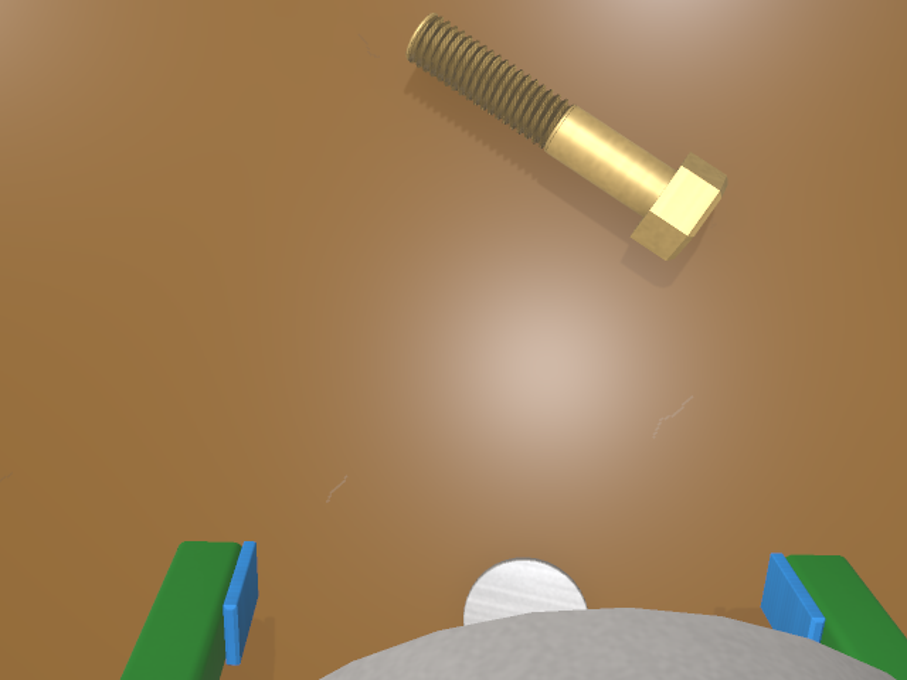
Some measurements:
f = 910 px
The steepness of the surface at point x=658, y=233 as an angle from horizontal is 60°.
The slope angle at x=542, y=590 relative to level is 0°.
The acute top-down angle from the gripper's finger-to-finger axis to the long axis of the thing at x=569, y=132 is 33°.
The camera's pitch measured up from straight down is 6°.
